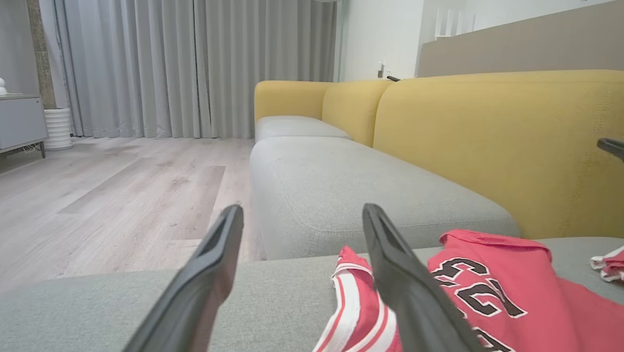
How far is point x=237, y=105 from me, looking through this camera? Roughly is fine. Looks like 355 cm.
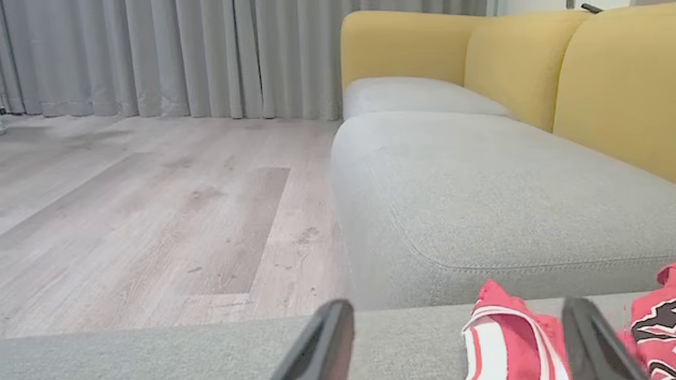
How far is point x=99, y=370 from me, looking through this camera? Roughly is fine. Looks like 34 cm.
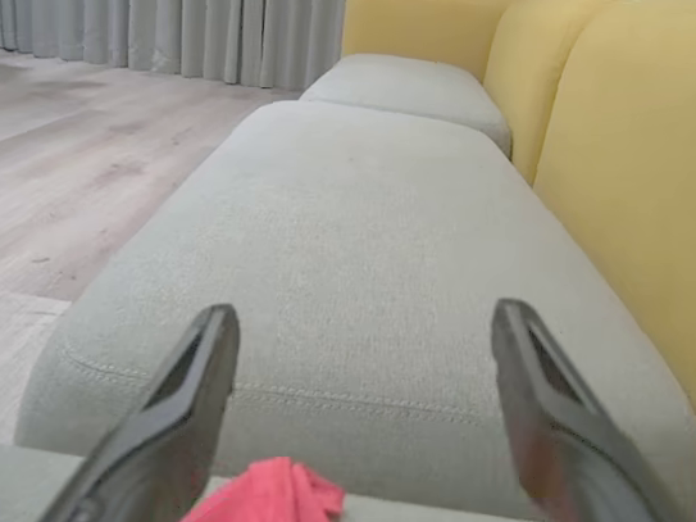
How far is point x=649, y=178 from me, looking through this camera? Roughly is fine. Looks like 79 cm.
